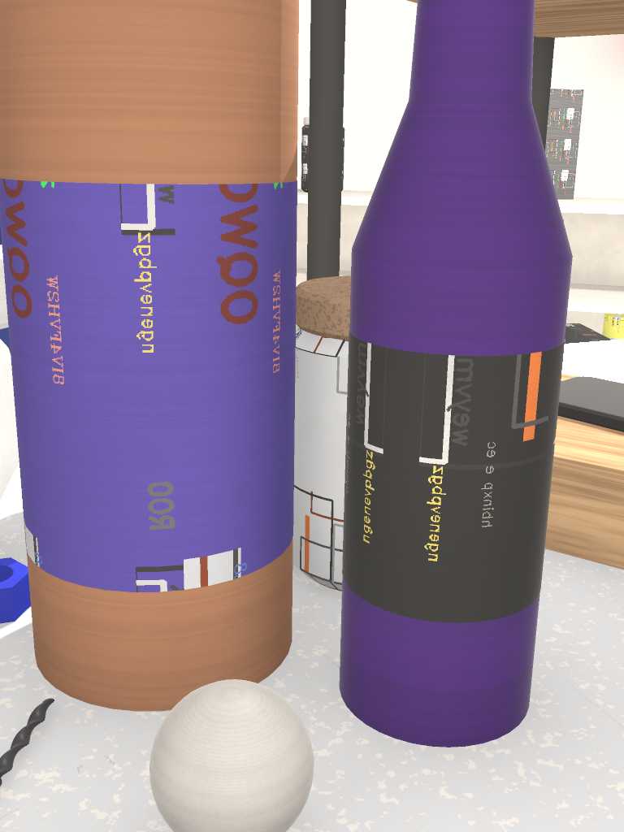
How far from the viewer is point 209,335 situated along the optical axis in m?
0.248

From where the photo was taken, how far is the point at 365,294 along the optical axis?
0.240m

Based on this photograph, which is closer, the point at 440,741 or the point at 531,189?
the point at 531,189

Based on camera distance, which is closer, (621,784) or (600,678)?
(621,784)

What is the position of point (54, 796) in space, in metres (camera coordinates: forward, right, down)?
(0.239, -0.068, 0.100)

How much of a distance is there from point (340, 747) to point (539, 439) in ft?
0.343

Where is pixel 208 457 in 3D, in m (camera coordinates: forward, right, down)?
(0.257, -0.029, 0.012)

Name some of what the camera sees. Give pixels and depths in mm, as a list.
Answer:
- ball (231, 760): 203 mm

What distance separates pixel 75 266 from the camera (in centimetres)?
23.9

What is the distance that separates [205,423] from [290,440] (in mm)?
40

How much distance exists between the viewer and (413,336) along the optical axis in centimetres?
23.1

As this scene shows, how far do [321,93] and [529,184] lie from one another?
197mm

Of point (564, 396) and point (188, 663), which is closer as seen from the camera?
point (188, 663)

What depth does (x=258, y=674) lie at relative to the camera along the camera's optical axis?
0.950 feet

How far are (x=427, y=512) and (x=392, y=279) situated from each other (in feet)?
0.204

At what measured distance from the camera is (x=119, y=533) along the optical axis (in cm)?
25.9

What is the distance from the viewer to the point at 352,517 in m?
0.261

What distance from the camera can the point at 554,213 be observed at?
23.3 cm
